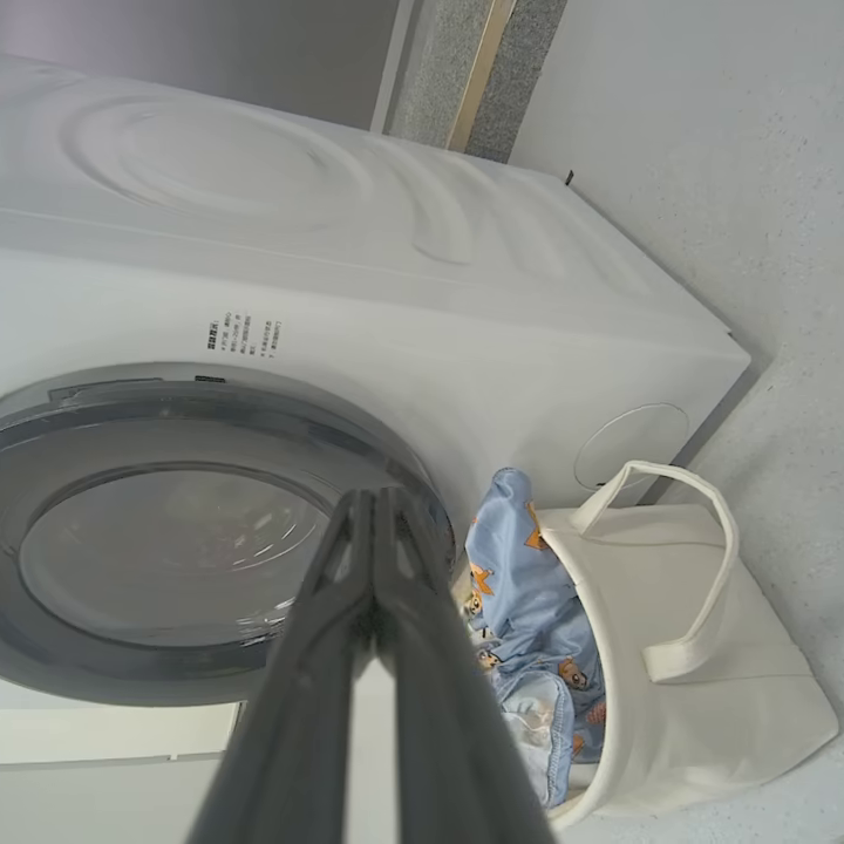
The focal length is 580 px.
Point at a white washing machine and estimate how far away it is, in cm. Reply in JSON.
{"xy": [63, 314], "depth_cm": 36.8}
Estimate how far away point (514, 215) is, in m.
0.618
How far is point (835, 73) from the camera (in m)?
0.473
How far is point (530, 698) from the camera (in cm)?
48.2
